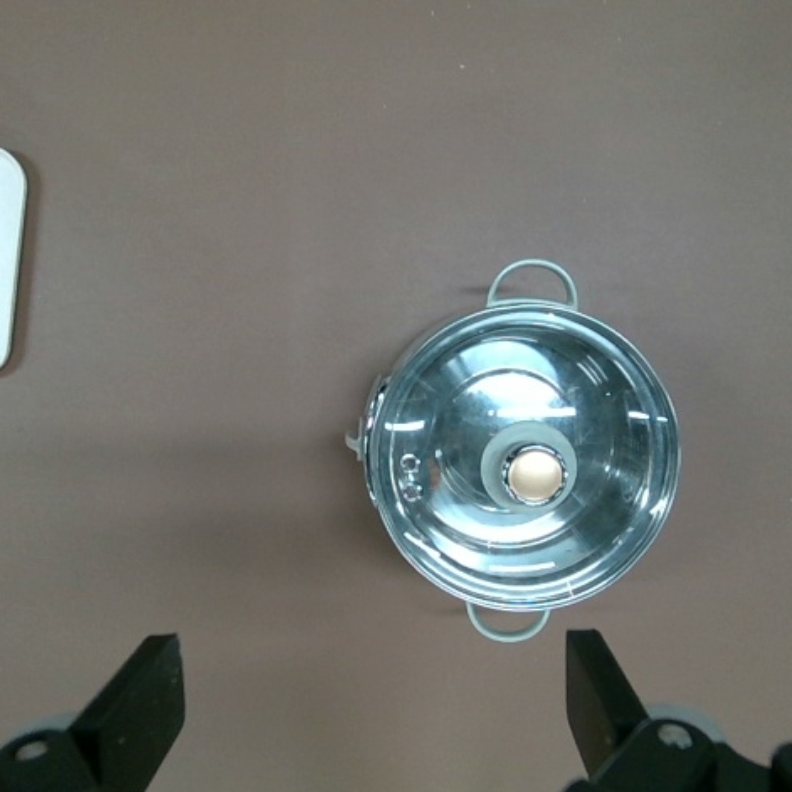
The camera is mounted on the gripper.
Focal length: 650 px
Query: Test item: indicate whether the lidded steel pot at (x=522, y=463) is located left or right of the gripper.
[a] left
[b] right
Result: b
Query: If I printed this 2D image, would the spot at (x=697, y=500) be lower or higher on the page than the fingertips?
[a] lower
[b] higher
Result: b
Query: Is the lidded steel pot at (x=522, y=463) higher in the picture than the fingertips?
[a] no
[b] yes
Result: b
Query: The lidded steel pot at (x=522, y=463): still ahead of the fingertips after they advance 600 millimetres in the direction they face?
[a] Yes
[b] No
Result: b
